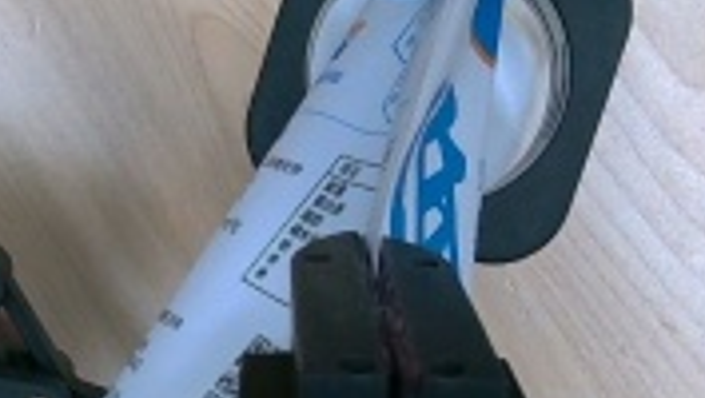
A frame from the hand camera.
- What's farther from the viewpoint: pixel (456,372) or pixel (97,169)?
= pixel (97,169)
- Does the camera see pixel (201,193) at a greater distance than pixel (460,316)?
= yep
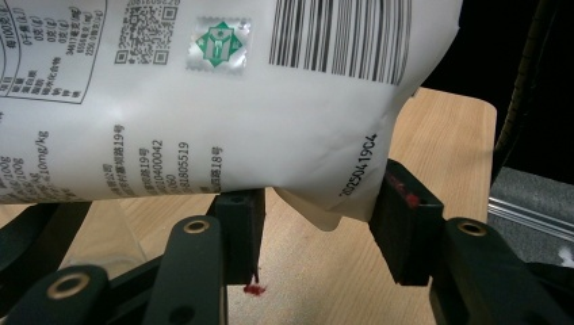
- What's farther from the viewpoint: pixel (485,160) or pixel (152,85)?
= pixel (485,160)
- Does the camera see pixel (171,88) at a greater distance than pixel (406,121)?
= nope
